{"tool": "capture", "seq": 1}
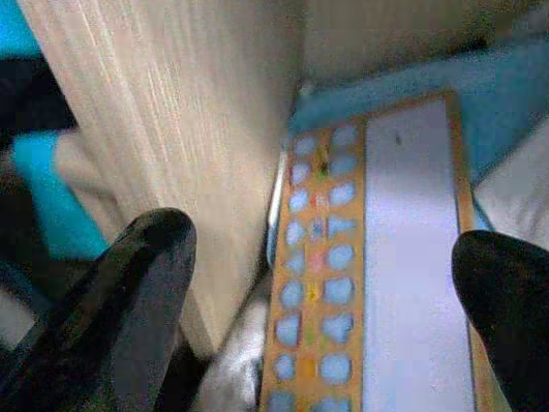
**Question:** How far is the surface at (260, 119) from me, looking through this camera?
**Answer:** 36.9 cm

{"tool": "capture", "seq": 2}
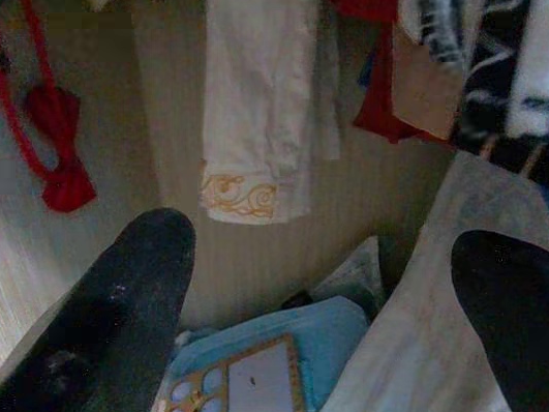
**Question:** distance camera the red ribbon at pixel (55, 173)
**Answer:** 33.7 cm

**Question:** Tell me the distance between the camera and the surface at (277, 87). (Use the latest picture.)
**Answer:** 31.9 cm

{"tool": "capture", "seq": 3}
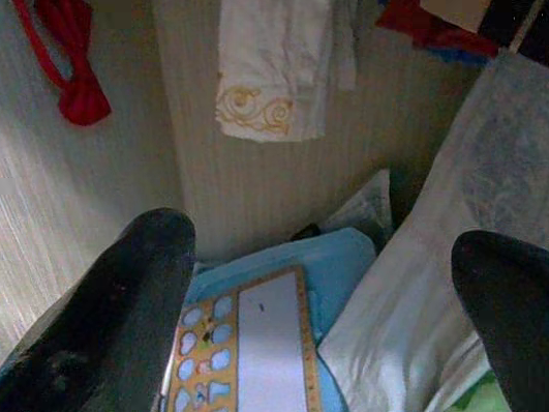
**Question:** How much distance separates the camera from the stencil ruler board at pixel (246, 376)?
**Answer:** 49.8 cm

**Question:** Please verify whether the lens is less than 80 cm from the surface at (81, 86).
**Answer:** yes

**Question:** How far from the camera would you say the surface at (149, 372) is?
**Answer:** 7.5 cm

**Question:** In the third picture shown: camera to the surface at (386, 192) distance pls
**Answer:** 57.3 cm

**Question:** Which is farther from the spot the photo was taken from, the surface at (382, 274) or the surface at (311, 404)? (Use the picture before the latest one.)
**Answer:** the surface at (382, 274)

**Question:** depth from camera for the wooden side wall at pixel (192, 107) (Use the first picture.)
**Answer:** 24.1 cm

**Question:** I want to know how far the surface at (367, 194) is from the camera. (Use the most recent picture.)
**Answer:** 58.4 cm

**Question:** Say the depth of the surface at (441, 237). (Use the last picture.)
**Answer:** 40.3 cm

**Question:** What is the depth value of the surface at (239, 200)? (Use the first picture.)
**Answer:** 35.8 cm

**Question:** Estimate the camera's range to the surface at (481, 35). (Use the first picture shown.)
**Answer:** 48.8 cm

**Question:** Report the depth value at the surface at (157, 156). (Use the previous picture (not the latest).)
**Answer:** 55.1 cm

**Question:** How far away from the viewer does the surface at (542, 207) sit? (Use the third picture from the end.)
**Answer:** 33.7 cm

